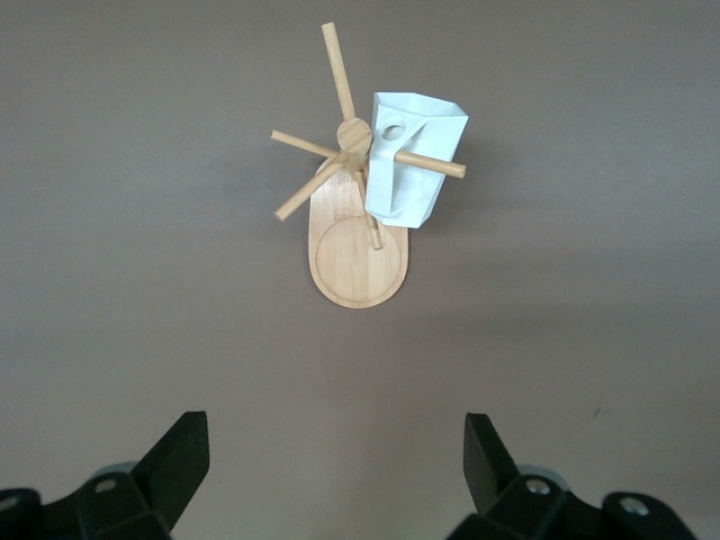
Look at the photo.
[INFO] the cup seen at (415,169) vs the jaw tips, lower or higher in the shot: higher
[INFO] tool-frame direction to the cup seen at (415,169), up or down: up
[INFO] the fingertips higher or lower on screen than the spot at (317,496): higher
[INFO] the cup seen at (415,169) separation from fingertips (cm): 24.9
